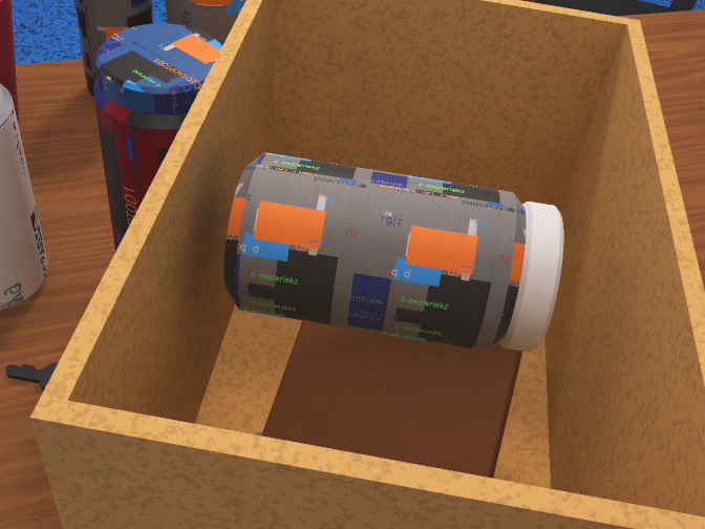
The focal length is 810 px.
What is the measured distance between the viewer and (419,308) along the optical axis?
0.32 metres

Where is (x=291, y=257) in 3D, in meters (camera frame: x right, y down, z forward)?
(-0.024, -0.003, 0.318)

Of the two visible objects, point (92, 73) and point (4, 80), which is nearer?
point (4, 80)

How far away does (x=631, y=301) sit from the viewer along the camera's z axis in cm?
34.0

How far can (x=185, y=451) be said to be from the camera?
0.22 metres

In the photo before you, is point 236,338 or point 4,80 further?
point 4,80

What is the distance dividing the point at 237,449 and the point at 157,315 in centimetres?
10.2

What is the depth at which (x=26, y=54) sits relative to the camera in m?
2.06

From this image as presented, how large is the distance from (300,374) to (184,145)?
12.3 cm

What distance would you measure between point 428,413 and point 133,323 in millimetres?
143

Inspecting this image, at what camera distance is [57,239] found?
50.7 centimetres

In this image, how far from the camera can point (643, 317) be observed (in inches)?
12.63

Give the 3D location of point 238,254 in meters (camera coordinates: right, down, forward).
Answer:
(-0.045, -0.004, 0.319)

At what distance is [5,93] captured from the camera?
0.41 m

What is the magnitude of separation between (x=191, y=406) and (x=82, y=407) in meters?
0.18

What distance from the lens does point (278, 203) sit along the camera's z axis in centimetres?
31.9
